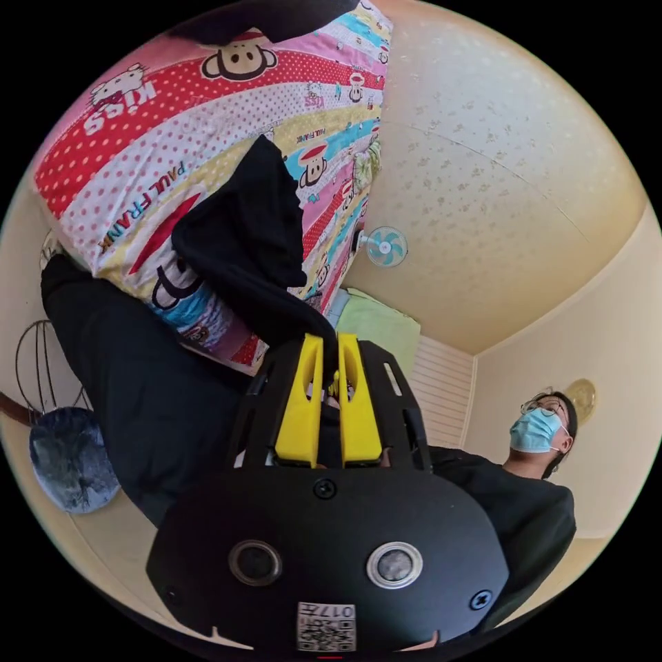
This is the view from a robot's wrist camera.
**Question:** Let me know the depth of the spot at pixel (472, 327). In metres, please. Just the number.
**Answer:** 2.481

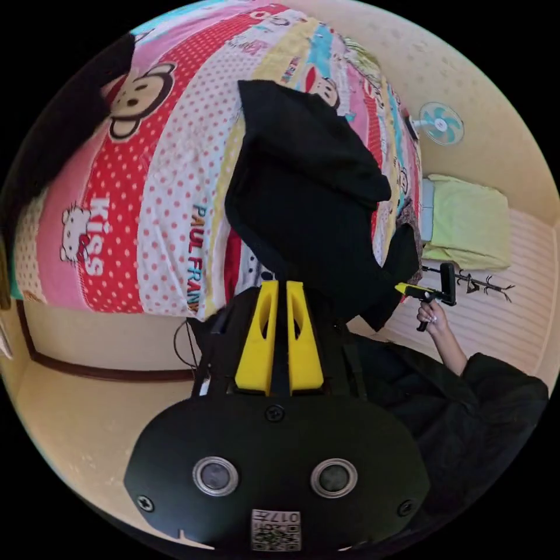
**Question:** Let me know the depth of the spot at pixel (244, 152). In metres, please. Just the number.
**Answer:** 0.212

